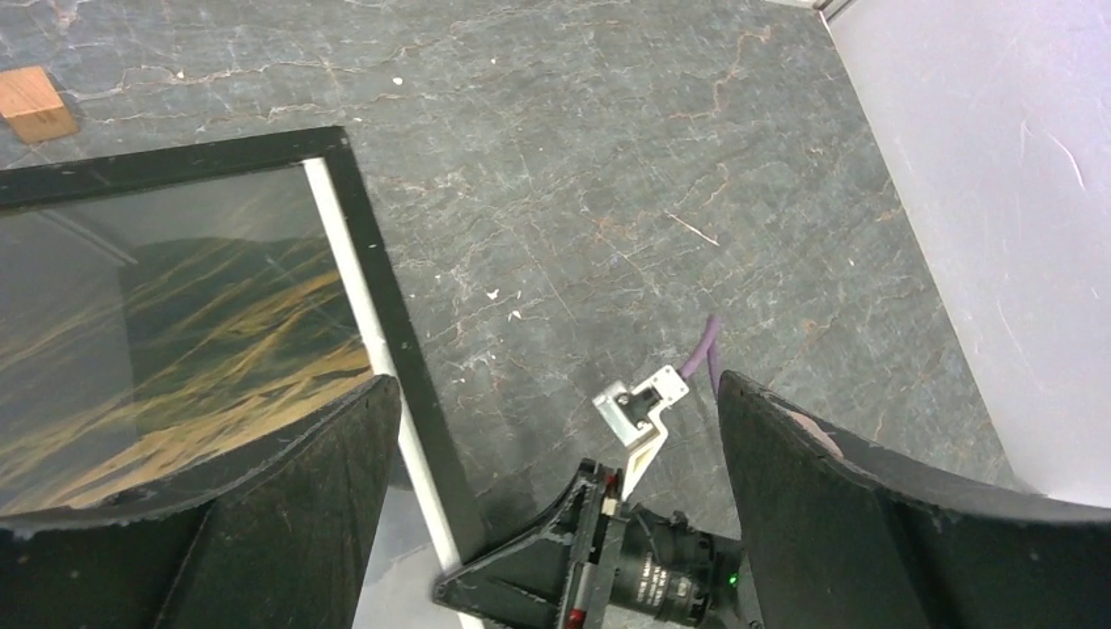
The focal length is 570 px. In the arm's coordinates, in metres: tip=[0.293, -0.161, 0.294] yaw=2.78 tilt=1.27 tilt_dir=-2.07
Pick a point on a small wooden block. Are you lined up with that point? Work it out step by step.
Small wooden block: pixel (33, 105)
Where the gripper would land, going straight down: (398, 477)
Gap right in the image ≈ -0.240 m
Gap up in the image ≈ 0.208 m
Image right, in the arm's axes = (cos(yaw), sin(yaw)) = (cos(2.78), sin(2.78)) = (-0.935, 0.354)
Image up, in the arm's axes = (-sin(yaw), cos(yaw)) = (-0.354, -0.935)
Move = gap right × image right + gap up × image up = -0.240 × (-0.935, 0.354) + 0.208 × (-0.354, -0.935) = (0.151, -0.279) m
Goal = tip + move = (0.293, -0.161) + (0.151, -0.279) = (0.444, -0.440) m
Distance to move = √(0.151² + (-0.279)²) = 0.317 m
Lined up (within 0.02 m)? 0.317 ≥ 0.02, so no
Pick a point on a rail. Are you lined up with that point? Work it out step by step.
Rail: pixel (380, 328)
Where the gripper would land, going straight down: (398, 477)
Gap right in the image ≈ -0.026 m
Gap up in the image ≈ 0.091 m
Image right, in the arm's axes = (cos(yaw), sin(yaw)) = (cos(2.78), sin(2.78)) = (-0.935, 0.354)
Image up, in the arm's axes = (-sin(yaw), cos(yaw)) = (-0.354, -0.935)
Move = gap right × image right + gap up × image up = -0.026 × (-0.935, 0.354) + 0.091 × (-0.354, -0.935) = (-0.008, -0.094) m
Goal = tip + move = (0.293, -0.161) + (-0.008, -0.094) = (0.285, -0.255) m
Distance to move = √((-0.008)² + (-0.094)²) = 0.094 m
Lined up (within 0.02 m)? 0.094 ≥ 0.02, so no
